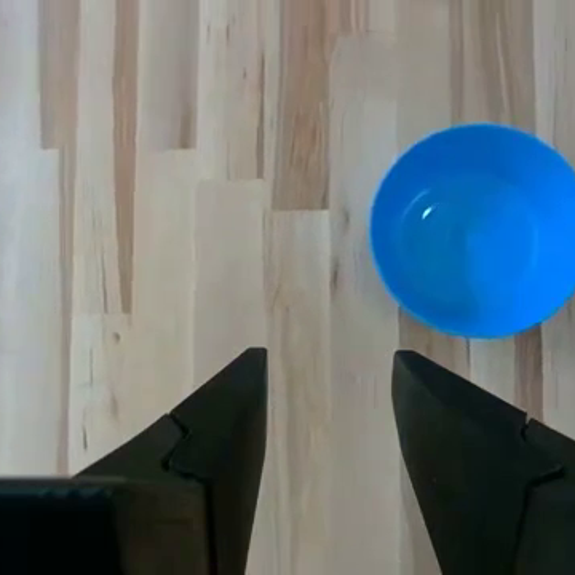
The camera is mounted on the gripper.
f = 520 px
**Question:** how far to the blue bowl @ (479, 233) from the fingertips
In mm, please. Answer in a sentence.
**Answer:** The blue bowl is located 250mm from the end effector's fingertips.

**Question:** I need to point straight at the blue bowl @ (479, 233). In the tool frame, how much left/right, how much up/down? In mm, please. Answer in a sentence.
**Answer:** The alignment correction needed for the blue bowl @ (479, 233) in the gripper's frame is 111mm to the right and 20mm down.

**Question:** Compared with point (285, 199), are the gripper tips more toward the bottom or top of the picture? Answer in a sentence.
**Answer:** The gripper tips are nearer the bottom of the picture than point (285, 199).

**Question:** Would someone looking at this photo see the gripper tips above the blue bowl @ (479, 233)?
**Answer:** No.

